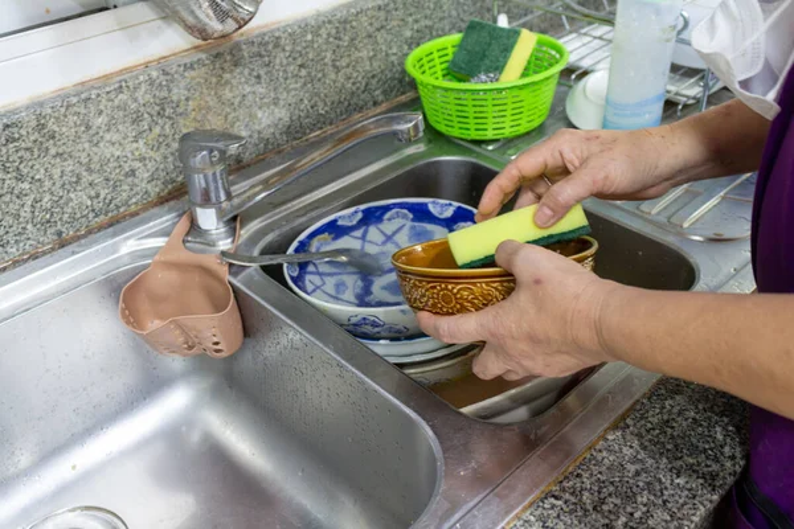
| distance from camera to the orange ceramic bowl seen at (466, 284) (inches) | 35.5 |
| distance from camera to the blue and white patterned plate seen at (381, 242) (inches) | 45.0 |
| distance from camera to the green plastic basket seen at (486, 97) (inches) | 46.7 |
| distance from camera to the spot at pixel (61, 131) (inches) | 40.8 |
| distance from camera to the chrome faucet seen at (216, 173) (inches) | 41.9 |
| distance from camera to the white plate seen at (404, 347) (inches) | 40.4 |
